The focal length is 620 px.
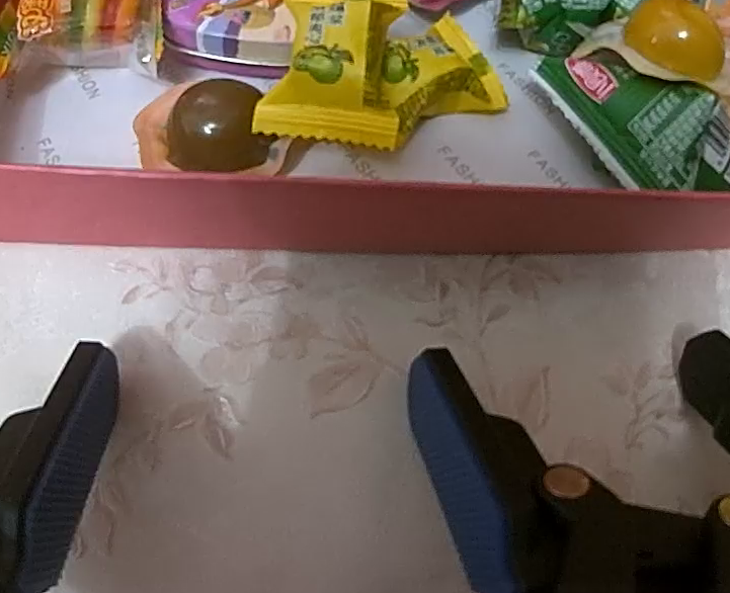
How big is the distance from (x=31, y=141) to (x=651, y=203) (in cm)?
15.7

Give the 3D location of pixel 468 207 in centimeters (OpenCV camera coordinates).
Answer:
(2.2, -1.8, 12.6)

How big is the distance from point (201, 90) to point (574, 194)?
8.9 centimetres

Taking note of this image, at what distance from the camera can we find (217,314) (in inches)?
5.20

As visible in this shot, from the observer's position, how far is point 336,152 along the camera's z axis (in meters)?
0.16

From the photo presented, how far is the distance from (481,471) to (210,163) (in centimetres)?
9.4

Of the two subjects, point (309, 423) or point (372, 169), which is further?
point (372, 169)

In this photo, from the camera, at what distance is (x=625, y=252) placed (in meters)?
0.15

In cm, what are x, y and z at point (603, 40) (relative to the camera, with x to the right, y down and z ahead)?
(6.5, -6.3, 14.3)

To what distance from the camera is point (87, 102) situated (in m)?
0.15

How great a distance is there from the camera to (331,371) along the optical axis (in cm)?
13.1

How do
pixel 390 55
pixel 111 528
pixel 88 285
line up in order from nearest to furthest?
pixel 111 528, pixel 88 285, pixel 390 55

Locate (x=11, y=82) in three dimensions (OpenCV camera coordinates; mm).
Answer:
(-99, -59, 146)

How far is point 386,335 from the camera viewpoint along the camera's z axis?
136 millimetres

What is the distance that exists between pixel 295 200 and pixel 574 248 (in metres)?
0.07

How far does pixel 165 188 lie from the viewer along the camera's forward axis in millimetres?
114

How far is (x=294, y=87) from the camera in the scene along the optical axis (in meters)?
0.13

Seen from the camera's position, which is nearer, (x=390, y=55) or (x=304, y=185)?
(x=304, y=185)

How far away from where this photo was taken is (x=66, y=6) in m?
0.14

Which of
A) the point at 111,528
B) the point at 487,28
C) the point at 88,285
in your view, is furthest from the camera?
the point at 487,28

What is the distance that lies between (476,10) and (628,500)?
0.16 metres

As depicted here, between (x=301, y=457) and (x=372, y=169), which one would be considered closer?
(x=301, y=457)

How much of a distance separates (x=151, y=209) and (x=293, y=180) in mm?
31
